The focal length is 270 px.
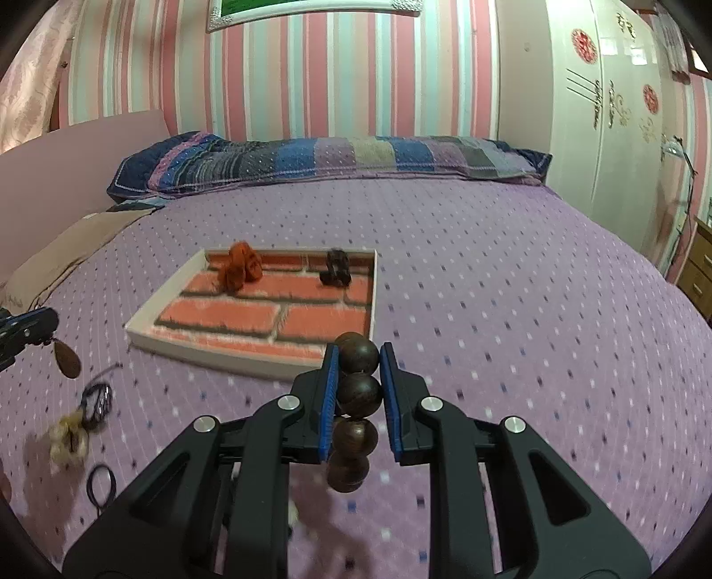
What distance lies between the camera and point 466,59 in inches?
47.67

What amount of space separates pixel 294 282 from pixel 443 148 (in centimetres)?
102.4

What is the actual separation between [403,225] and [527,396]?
464 millimetres

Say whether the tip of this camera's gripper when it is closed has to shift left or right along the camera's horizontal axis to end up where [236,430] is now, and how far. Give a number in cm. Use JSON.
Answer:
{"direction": "left", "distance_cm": 3.5}

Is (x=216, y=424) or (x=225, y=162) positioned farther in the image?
(x=225, y=162)

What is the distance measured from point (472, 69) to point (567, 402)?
6.247 feet

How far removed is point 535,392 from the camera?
0.24 meters

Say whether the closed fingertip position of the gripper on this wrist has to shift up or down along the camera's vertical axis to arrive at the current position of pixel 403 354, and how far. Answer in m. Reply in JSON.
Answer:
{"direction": "down", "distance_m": 0.045}

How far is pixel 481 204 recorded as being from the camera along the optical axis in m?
0.78

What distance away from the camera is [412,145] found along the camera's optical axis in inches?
42.39

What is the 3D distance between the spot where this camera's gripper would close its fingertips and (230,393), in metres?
0.20

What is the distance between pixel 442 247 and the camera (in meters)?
0.53

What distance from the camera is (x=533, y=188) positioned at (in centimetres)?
103.9

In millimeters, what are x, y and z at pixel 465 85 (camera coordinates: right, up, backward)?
(705, 1265, -1321)

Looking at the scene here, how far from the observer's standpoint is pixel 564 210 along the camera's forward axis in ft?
2.67

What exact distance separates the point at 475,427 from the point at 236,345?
30.8cm

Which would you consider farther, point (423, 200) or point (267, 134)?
point (267, 134)

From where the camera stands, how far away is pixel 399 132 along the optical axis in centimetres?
152.8

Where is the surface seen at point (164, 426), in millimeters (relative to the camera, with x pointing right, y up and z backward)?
(-196, -147, -203)

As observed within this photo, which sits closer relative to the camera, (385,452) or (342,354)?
(342,354)

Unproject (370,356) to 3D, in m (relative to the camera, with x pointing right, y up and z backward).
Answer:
(0.007, -0.031, -0.114)

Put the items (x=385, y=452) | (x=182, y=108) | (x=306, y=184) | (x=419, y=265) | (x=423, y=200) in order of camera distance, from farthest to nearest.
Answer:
(x=182, y=108) → (x=306, y=184) → (x=423, y=200) → (x=419, y=265) → (x=385, y=452)

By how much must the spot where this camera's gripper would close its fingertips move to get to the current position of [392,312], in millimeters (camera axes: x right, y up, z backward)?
(49, -3, -238)

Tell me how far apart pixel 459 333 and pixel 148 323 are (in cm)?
44.3

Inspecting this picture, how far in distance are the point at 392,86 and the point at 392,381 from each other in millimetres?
1785

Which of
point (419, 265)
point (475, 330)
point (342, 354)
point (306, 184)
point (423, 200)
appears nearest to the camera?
point (342, 354)

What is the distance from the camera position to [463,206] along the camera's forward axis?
0.75 metres
